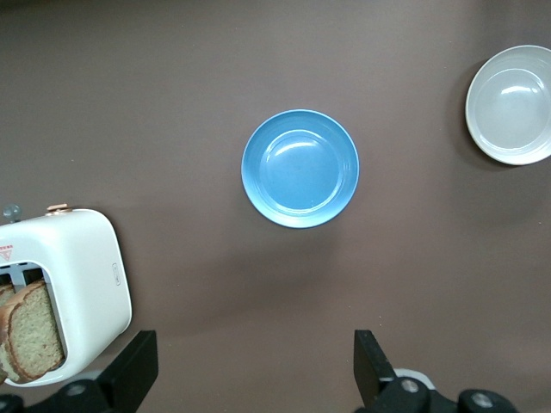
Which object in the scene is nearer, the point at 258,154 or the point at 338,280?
the point at 258,154

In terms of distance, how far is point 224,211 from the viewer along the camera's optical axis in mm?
593

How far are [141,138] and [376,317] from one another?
0.535 metres

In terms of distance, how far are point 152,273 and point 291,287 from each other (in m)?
0.253

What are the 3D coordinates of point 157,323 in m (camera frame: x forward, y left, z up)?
(0.612, 0.224, -0.210)

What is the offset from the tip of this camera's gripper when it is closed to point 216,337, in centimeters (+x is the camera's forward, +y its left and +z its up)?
(45.4, 10.5, -17.5)

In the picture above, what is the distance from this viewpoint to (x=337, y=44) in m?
0.567

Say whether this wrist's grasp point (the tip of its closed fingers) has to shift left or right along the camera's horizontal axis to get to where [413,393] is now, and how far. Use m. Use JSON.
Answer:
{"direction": "right", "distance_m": 0.051}

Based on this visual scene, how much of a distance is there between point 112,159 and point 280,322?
1.373 ft

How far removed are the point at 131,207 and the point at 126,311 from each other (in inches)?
7.07

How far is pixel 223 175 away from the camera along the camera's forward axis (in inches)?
23.09

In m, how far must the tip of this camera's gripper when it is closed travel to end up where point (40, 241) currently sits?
0.398

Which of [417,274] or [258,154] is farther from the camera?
[417,274]

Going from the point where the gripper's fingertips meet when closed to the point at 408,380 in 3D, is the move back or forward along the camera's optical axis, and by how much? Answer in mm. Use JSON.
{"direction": "back", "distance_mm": 61}

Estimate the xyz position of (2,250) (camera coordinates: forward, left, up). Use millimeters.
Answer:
(425, 355, -52)

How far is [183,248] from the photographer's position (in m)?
0.598

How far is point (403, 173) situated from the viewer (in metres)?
0.594

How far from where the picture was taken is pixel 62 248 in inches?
17.36

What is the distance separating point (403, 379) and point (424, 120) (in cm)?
56.7

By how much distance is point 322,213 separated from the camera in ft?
1.906

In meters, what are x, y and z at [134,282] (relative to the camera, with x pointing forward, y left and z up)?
(0.602, 0.261, -0.131)

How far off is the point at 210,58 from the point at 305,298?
0.455 metres

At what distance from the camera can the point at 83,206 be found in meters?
0.585

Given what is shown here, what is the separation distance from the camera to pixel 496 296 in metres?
0.625

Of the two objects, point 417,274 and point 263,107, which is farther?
point 417,274
